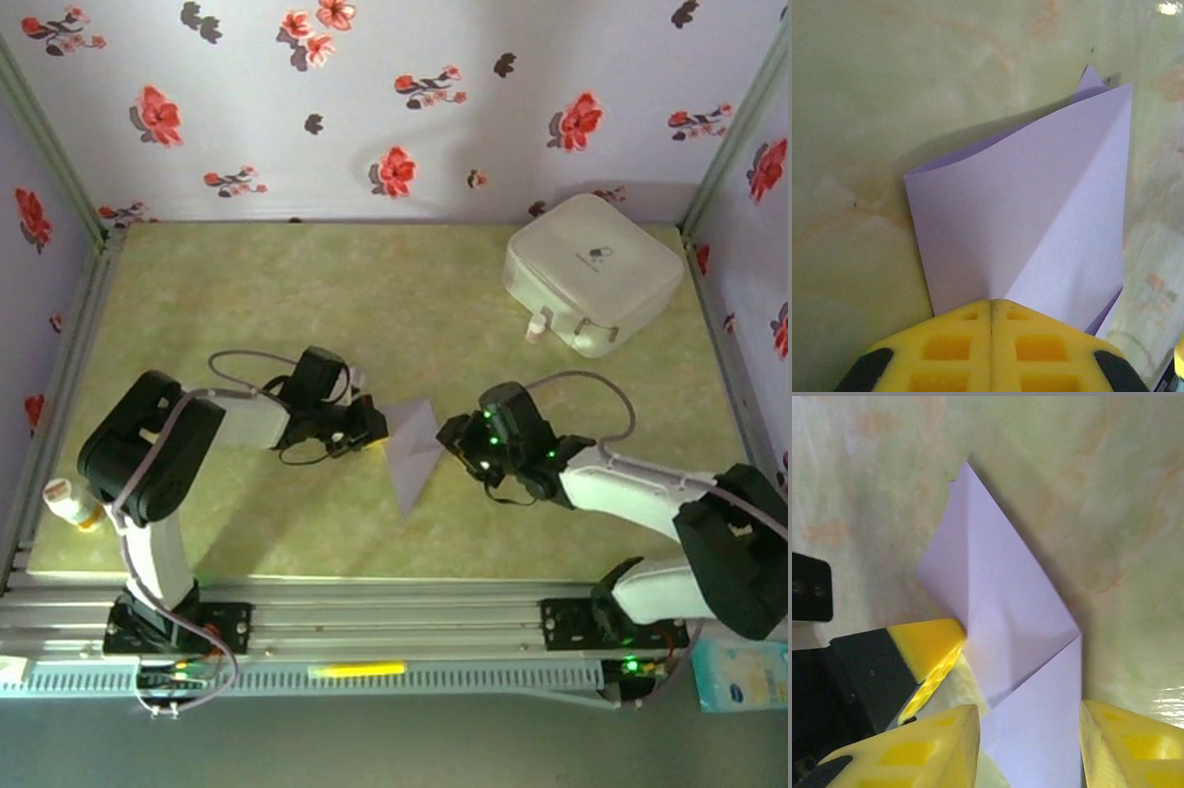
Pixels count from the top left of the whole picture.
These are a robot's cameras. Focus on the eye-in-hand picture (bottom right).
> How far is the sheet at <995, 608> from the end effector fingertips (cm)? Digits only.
8.1
